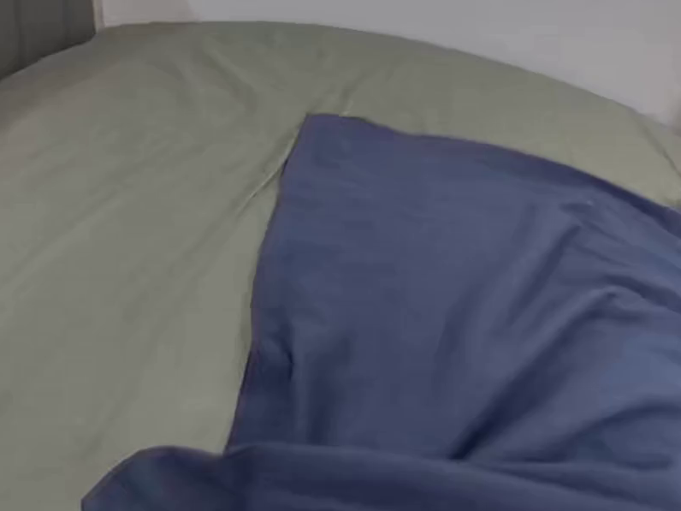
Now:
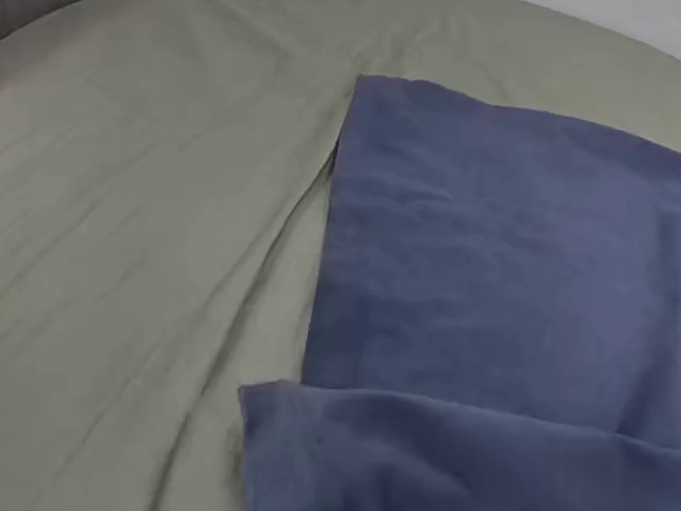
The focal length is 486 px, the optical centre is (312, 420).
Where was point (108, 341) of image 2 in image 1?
[124, 268]
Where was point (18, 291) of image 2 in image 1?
[58, 242]
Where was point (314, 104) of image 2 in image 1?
[272, 134]
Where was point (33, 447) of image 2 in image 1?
[72, 323]
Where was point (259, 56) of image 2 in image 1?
[233, 97]
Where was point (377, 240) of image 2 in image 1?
[307, 216]
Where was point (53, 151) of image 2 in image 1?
[76, 159]
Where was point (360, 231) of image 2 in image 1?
[295, 211]
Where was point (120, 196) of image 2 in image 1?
[130, 188]
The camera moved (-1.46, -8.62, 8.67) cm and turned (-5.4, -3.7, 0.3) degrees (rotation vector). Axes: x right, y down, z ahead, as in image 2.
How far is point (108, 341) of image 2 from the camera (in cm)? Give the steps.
In image 1: (124, 268)
Lens distortion: too large to triangulate
Depth ~ 18.4 cm
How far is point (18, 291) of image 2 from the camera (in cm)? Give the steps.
In image 1: (58, 242)
Lens distortion: too large to triangulate
Depth ~ 19.9 cm
